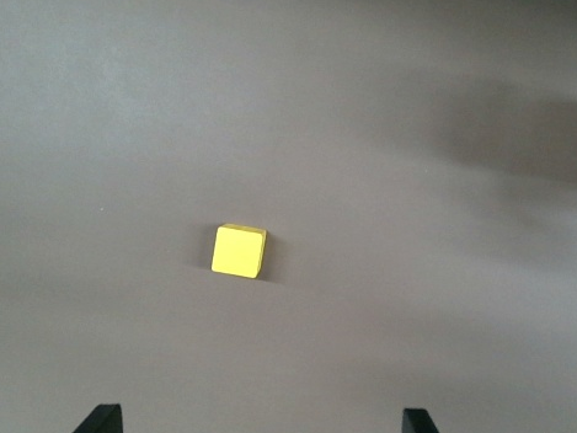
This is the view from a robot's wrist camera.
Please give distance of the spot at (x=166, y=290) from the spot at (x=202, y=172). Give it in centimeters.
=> I get 14.8 cm.
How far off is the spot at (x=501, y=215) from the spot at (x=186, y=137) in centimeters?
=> Estimated: 37.7 cm.
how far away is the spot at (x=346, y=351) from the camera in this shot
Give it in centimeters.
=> Around 56.9 cm.
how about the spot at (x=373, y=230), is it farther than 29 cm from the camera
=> Yes
